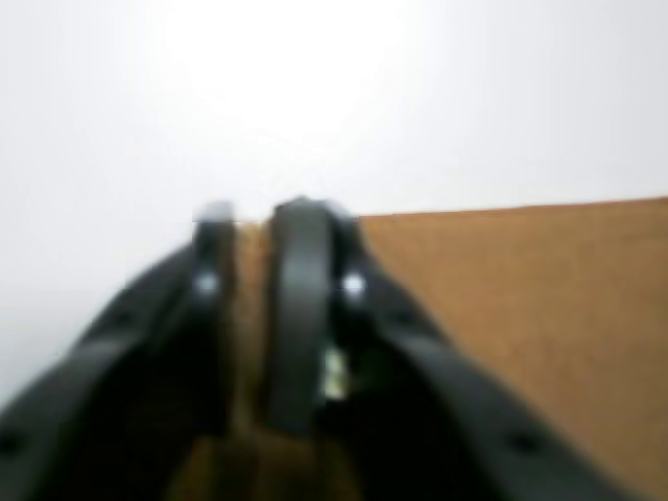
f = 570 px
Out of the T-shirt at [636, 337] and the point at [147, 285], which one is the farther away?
The T-shirt at [636, 337], by depth.
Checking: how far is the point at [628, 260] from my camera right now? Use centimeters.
It's roughly 13.7 centimeters from the lens.
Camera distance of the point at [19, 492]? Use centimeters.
5.4 centimeters from the camera.
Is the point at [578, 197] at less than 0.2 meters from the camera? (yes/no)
yes
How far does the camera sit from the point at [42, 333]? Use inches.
It's 5.0 inches away.
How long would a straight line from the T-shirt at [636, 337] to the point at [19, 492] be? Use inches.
About 5.2 inches apart.
